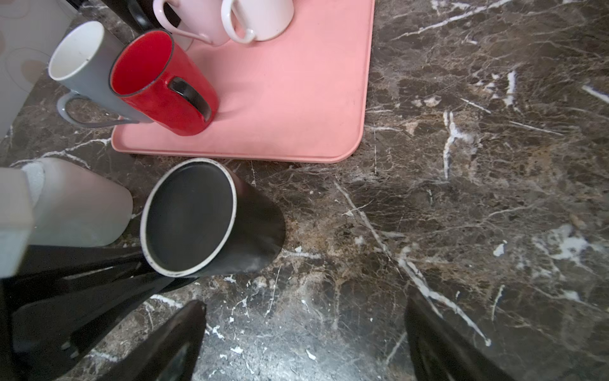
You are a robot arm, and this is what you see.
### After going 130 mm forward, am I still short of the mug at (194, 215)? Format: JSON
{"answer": false}

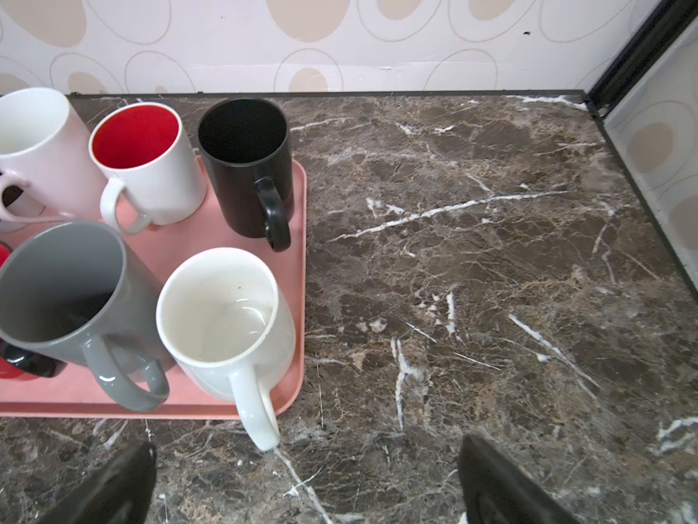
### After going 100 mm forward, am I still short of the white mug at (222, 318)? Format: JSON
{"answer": true}

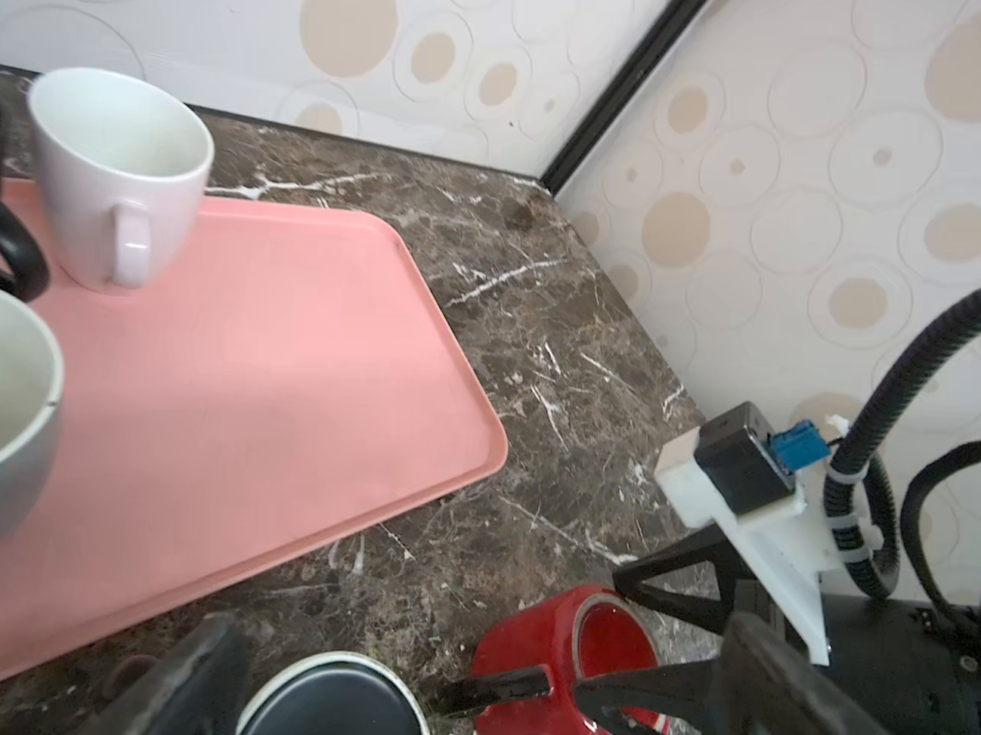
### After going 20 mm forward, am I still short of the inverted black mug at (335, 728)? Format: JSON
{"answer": true}

